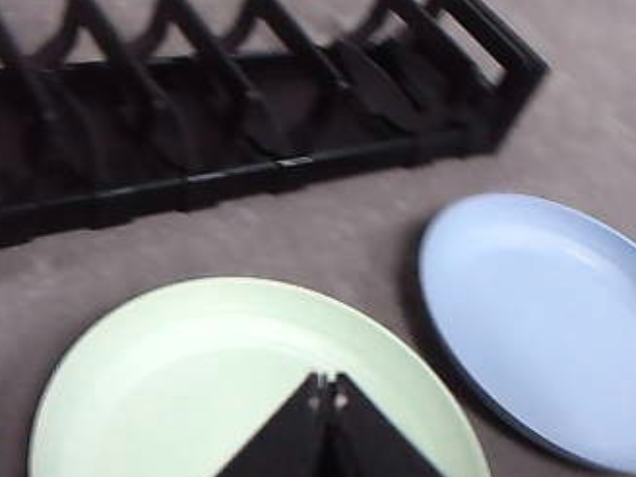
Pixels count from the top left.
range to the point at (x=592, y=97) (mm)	755
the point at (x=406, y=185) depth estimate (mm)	581
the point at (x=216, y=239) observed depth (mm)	486
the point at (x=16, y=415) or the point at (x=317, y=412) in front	point at (x=317, y=412)
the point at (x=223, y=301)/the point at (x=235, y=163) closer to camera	point at (x=223, y=301)
